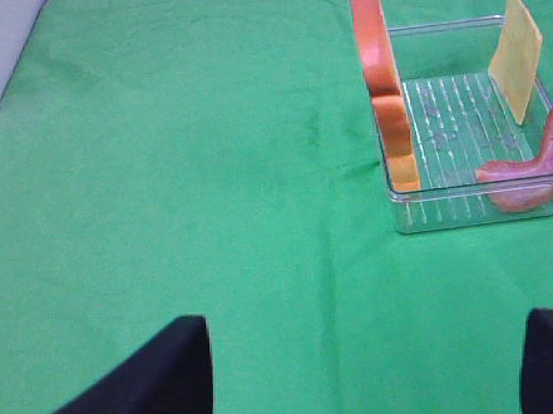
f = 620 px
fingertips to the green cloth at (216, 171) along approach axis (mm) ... 369
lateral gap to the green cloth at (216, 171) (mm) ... 113 to the left
